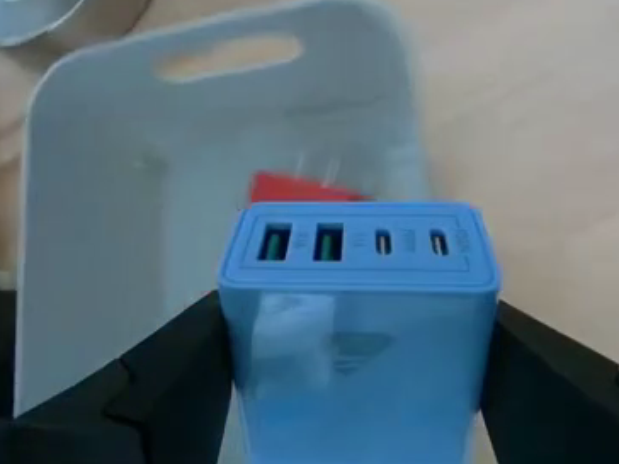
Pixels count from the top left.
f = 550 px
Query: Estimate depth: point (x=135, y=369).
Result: I'd estimate 72 millimeters.
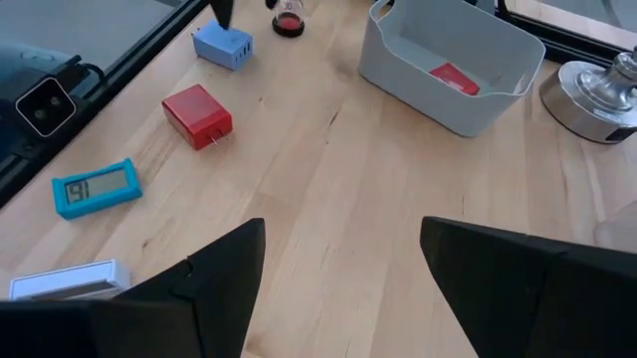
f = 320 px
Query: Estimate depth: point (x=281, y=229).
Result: I'd estimate 300 millimeters.
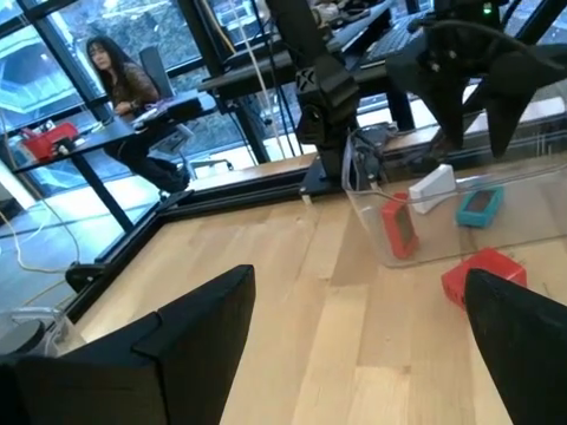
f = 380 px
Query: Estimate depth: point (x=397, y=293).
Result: I'd estimate 375 millimeters.
